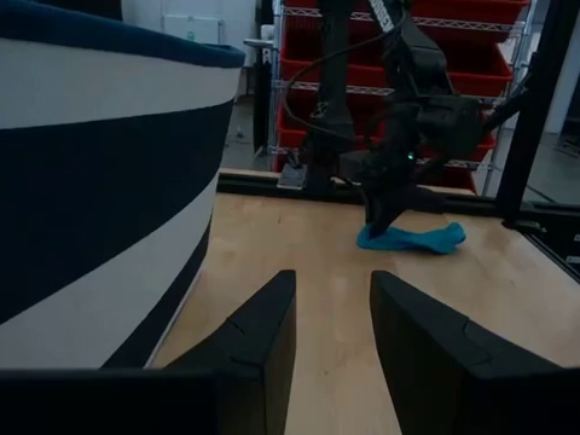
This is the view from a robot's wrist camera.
Estimate how far from the lens pixel (535, 232) is. Report lengths in inches. Spell it out. -> Twenty-eight inches
Work out how much farther pixel (233, 222) lies from the camera than pixel (431, 106) does. Report lengths in inches. Spell it out. -> Five inches
What's the camera depth reading for pixel (280, 249) (inches)? Spell it out. -> Twenty-two inches
Can you tell if pixel (463, 114) is more than 9 inches away from the camera? -> Yes
Tell me the distance from the camera to pixel (79, 261). Report lengths in inches. Spell it out. -> Seven inches
Guess how far pixel (560, 323) is from the lens. Report lengths in inches. Spell it out. -> Seventeen inches
If you stretched a string from pixel (560, 323) straight to pixel (280, 249), how long would it be (inches)? Spell it out. -> Fourteen inches
